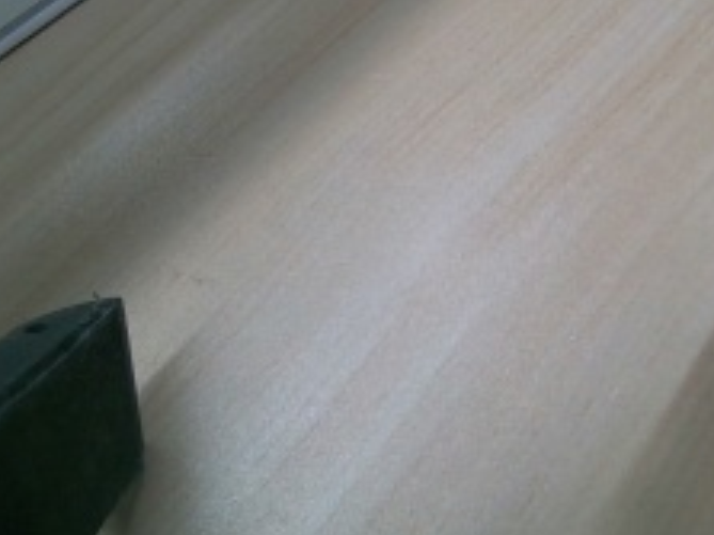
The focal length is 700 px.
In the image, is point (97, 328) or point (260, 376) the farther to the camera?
point (260, 376)

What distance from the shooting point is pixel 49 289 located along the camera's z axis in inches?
4.38

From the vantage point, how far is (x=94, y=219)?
4.60 inches

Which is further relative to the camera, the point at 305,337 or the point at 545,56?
the point at 545,56

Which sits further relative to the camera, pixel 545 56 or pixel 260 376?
pixel 545 56

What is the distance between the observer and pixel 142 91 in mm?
129

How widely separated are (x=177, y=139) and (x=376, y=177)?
1.40 inches

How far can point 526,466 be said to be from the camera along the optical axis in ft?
0.309

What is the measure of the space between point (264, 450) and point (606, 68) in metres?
0.091

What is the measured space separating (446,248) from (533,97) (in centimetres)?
3.6

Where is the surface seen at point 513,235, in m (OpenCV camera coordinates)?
(0.025, -0.005, 0.111)

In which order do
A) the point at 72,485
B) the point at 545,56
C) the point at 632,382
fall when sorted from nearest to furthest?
1. the point at 72,485
2. the point at 632,382
3. the point at 545,56

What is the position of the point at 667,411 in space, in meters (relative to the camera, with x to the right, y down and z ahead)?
(0.045, 0.021, 0.096)

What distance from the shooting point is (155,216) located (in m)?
0.116

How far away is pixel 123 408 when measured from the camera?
0.272 feet

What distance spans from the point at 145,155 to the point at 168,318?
3.2 centimetres

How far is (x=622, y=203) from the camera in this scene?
11.3cm

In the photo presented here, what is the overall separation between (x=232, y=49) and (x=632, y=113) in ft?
0.245

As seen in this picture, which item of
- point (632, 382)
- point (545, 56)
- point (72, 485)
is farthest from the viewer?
point (545, 56)

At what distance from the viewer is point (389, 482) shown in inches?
3.71

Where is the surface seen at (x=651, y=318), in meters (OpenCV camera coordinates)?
(0.045, 0.008, 0.103)

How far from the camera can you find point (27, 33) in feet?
0.442
